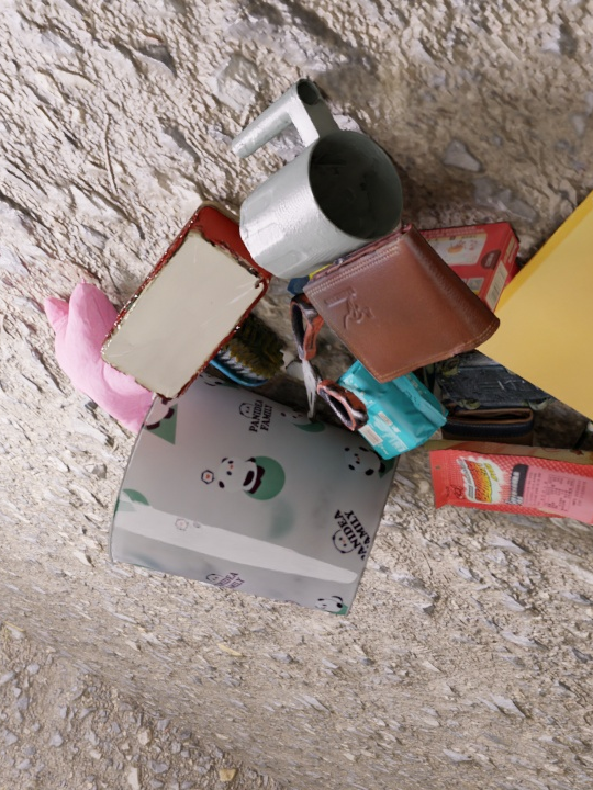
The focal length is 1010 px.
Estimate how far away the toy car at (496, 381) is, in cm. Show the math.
Endpoints: (432, 390), (545, 391)
Real size ~ 9.8 cm
Apparent size = sqrt((545 - 432)**2 + (391 - 390)**2) = 113 px
Distance from the camera = focal length * real size / apparent size = 1010 * 9.8 / 113 = 87.6 cm
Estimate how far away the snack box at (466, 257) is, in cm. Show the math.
Endpoints: (422, 230), (496, 306)
Real size ~ 8.2 cm
Apparent size = sqrt((496 - 422)**2 + (306 - 230)**2) = 106 px
Distance from the camera = focal length * real size / apparent size = 1010 * 8.2 / 106 = 78.1 cm
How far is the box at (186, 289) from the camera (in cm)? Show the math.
Endpoints: (236, 219), (121, 372)
Real size ~ 16.6 cm
Apparent size = sqrt((236 - 121)**2 + (372 - 219)**2) = 191 px
Distance from the camera = focal length * real size / apparent size = 1010 * 16.6 / 191 = 87.8 cm
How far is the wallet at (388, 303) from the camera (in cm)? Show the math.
Endpoints: (353, 252), (449, 358)
Real size ~ 10.3 cm
Apparent size = sqrt((449 - 353)**2 + (358 - 252)**2) = 143 px
Distance from the camera = focal length * real size / apparent size = 1010 * 10.3 / 143 = 72.7 cm
